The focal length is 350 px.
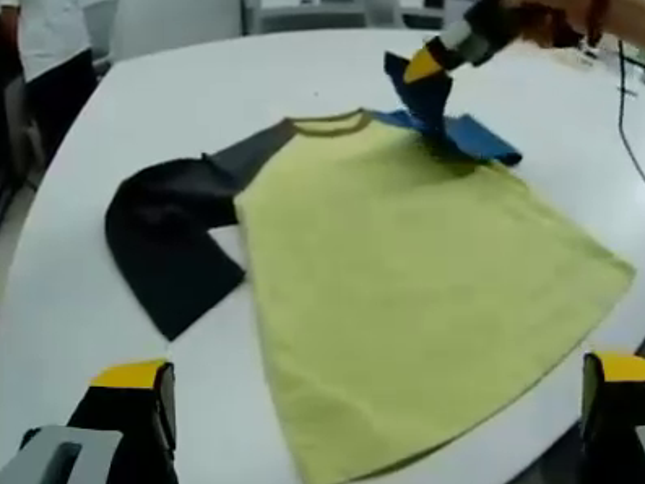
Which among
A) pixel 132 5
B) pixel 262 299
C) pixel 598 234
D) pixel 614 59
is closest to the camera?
pixel 262 299

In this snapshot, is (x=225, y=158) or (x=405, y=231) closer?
(x=405, y=231)

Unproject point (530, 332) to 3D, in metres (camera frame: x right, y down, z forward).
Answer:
(0.164, 0.078, 0.236)

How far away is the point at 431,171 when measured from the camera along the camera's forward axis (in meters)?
0.393

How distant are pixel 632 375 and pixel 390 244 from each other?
249 millimetres

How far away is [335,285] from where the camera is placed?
0.907 feet

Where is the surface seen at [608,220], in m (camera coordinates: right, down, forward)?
(0.362, -0.018, 0.329)

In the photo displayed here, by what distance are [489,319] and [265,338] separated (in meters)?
0.174

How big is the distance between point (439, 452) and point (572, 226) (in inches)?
11.67

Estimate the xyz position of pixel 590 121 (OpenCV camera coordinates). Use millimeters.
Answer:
(597, -263, 567)

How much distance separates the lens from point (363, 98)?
558 mm

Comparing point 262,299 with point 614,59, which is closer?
point 262,299

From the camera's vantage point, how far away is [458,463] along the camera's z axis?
174 millimetres

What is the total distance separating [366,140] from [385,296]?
248 millimetres

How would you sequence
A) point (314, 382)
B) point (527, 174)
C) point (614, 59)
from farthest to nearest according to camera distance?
point (614, 59)
point (527, 174)
point (314, 382)

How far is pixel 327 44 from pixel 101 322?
0.890m

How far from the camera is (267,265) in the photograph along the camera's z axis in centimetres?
28.5

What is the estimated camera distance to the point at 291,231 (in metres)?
0.318

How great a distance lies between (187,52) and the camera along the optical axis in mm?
835

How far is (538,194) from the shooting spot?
1.195 feet

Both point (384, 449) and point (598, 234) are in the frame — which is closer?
point (384, 449)

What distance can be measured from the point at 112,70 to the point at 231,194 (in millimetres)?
811

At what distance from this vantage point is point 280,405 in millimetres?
209
